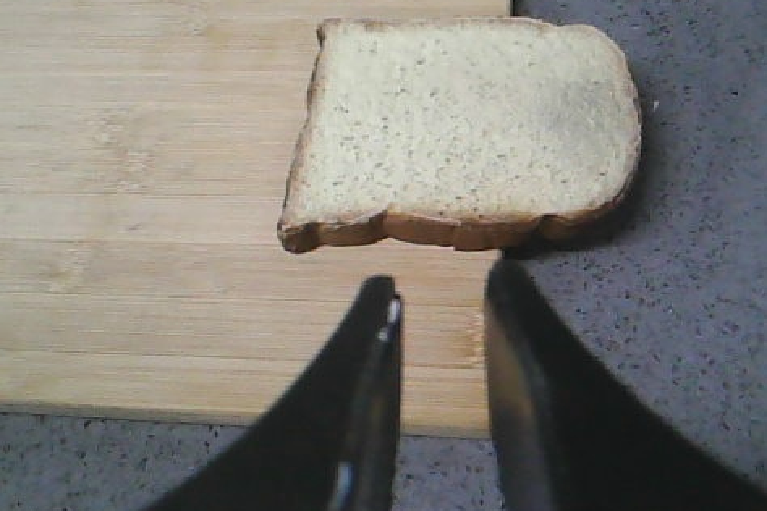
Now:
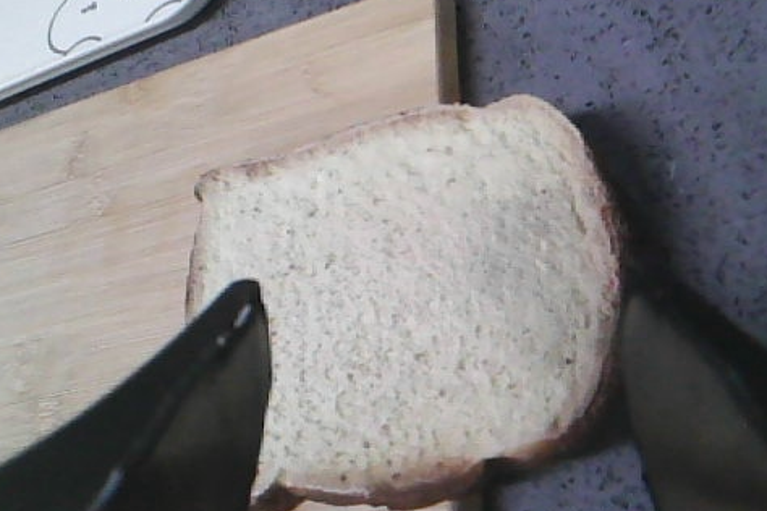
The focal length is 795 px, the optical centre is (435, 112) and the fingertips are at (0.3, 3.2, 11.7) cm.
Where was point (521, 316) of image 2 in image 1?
[574, 146]
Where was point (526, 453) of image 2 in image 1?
[572, 215]
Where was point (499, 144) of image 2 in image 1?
[567, 50]
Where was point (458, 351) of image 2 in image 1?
[529, 157]
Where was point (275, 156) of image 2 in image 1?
[392, 20]
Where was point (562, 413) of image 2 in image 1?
[597, 198]
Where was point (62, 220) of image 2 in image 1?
[154, 30]
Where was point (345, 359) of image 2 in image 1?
[444, 149]
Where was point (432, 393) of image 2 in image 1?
[509, 177]
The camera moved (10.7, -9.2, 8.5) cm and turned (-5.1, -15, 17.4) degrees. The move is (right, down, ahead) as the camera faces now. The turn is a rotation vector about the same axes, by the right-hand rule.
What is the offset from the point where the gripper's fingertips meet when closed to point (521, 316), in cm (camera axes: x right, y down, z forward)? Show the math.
Match in image 1: (574, 146)
Lens distortion: small
Corrected for the turn = (574, 146) rotated by (5.1, 15, -17.4) degrees = (795, -5)
Shift in y = -5 - 316 = -321 px
Pixels from centre = -5 - 112 = -117 px
Depth = (focal length * move down - pixels from centre * move ahead) / shift = (795 * (-9.2) - (-117) * 8.5) / (-321) = (-7314 - (-994.5)) / (-321) = -6319.5 / (-321) = 19.7 cm
Right of the camera = (x - centre x) * depth / focal length = (521 - 435) * 19.7 / 795 = 2.1 cm
Down from the camera = (y - centre y) * depth / focal length = (316 - 112) * 19.7 / 795 = 5.1 cm
Offset = (right, down, depth) - fingertips = (2.1, 5.1, 19.7) - (0.3, 3.2, 11.7) = (1.8, 1.9, 8.0) cm
Between the fingers? no
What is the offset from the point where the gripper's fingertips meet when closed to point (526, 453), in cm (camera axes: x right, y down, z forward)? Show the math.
Match in image 1: (572, 215)
Lens distortion: small
Corrected for the turn = (572, 215) rotated by (5.1, 15, -17.4) degrees = (814, 68)
Shift in y = 68 - 453 = -385 px
Pixels from centre = 68 - 112 = -44 px
Depth = (focal length * move down - pixels from centre * move ahead) / shift = (795 * (-9.2) - (-44) * 8.5) / (-385) = (-7314 - (-374)) / (-385) = -6940 / (-385) = 18.0 cm
Right of the camera = (x - centre x) * depth / focal length = (526 - 435) * 18.0 / 795 = 2.1 cm
Down from the camera = (y - centre y) * depth / focal length = (453 - 112) * 18.0 / 795 = 7.7 cm
Offset = (right, down, depth) - fingertips = (2.1, 7.7, 18.0) - (0.3, 3.2, 11.7) = (1.8, 4.5, 6.3) cm
Between the fingers? no
